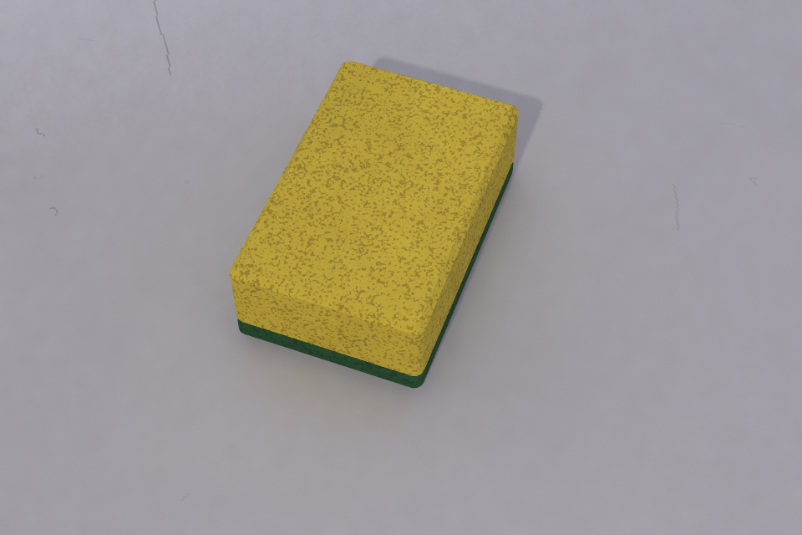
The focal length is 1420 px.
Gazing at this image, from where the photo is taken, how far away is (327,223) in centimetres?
43.7

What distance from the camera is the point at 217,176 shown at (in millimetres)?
491

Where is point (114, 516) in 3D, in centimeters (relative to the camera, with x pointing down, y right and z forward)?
(7.3, -8.4, 41.5)

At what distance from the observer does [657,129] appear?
0.50m

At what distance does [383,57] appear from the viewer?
52.4 centimetres

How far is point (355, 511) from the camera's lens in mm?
416

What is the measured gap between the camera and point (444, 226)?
436mm

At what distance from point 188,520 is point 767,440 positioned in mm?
175

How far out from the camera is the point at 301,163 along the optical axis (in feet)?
1.48

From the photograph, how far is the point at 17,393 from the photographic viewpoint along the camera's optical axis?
44.0 centimetres

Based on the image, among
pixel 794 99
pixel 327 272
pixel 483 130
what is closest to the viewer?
pixel 327 272

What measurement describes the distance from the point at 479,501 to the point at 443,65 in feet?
0.58

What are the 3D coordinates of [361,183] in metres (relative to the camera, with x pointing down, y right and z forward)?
(-0.026, -0.012, 0.446)

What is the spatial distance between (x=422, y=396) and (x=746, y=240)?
0.12m

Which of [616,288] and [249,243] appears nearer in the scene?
[249,243]

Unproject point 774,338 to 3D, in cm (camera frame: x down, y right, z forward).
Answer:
(2.3, 11.9, 45.2)

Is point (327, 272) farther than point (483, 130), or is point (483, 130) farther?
point (483, 130)

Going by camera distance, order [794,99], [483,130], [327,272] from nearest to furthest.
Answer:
1. [327,272]
2. [483,130]
3. [794,99]

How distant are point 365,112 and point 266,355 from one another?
86mm

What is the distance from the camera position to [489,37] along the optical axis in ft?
1.74

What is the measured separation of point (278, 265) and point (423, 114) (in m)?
0.07

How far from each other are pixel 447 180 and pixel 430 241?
0.080 ft
